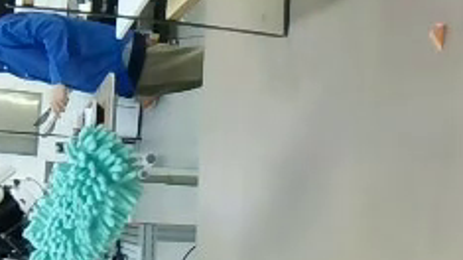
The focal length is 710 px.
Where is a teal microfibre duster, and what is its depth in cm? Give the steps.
Location: (85, 209)
Edge pixels: (48, 193), (119, 236)
Size in the image = √((119 − 48)² + (236 − 193)²) = 83 px
Actual size ≈ 9.4 cm
Distance from the camera = focal length × actual size ÷ size in the image = 710 × 9.4 ÷ 83 = 80.4 cm
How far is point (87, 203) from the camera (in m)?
0.74
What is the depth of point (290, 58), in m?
0.90
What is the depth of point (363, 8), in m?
0.71
